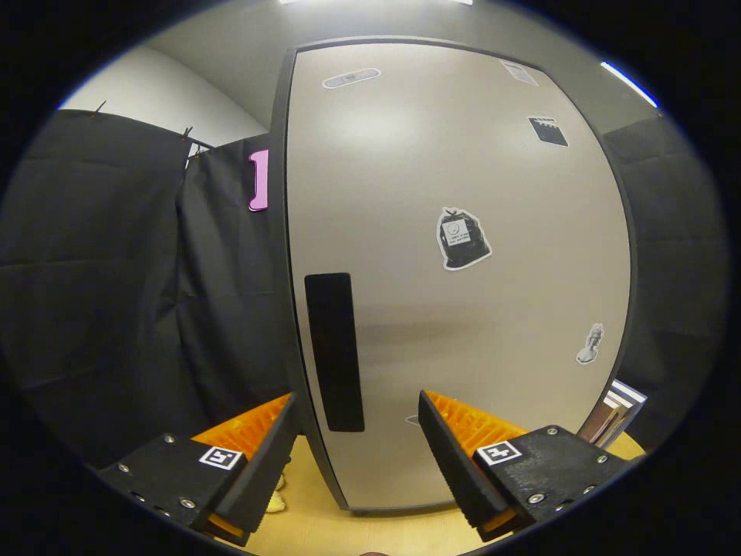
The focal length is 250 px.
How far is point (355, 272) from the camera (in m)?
0.172
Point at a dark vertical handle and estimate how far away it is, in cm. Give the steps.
Position in the image: (326, 286)
Endpoints: (314, 355), (357, 350)
Size in pixels = √((357 − 314)² + (355 − 350)²) = 43 px
Actual size ≈ 3.2 cm
Depth = focal length × actual size ÷ size in pixels = 250 × 3.2 ÷ 43 = 18.6 cm
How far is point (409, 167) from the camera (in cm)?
16.2
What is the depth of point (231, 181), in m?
0.856
